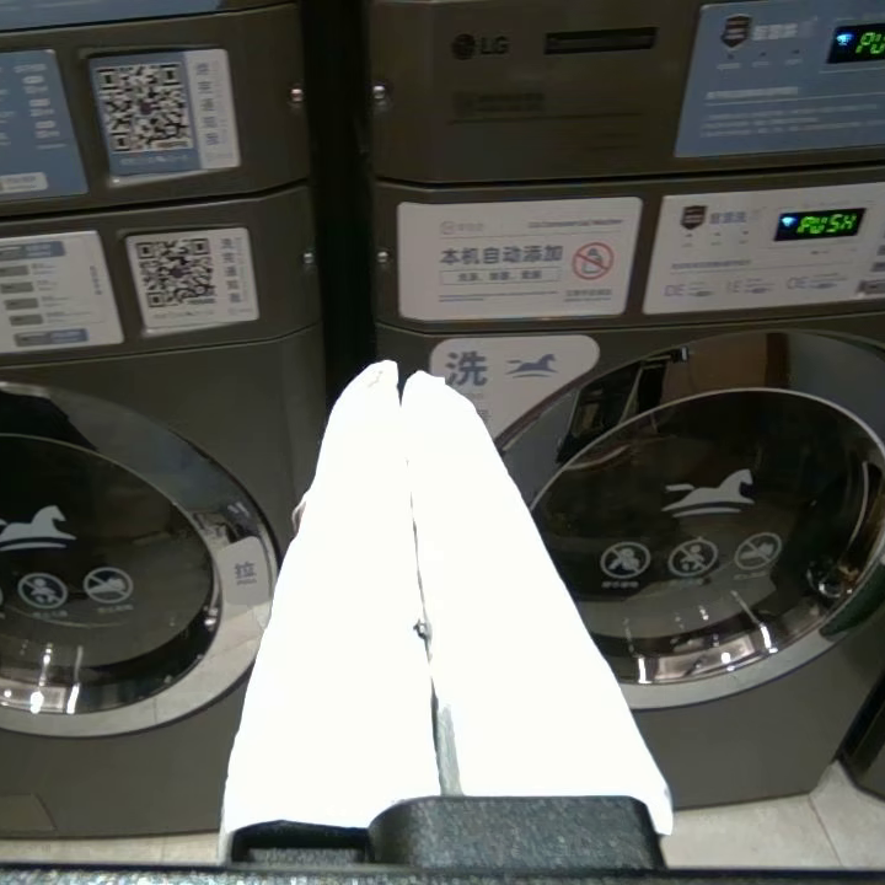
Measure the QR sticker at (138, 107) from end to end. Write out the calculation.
True size ~ 6.6 cm
Edge pixels: (100, 110), (189, 104)
Size in pixels = sqrt((189 - 100)**2 + (110 - 104)**2) = 89 px
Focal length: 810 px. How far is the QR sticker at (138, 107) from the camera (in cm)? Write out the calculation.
Depth = focal length * true size / size in pixels = 810 * 6.6 / 89 = 60.1 cm
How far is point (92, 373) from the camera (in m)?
0.739
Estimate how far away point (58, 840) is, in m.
1.256
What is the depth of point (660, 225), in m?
0.652
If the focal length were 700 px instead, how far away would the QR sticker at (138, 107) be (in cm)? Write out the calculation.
Depth = focal length * true size / size in pixels = 700 * 6.6 / 89 = 51.9 cm
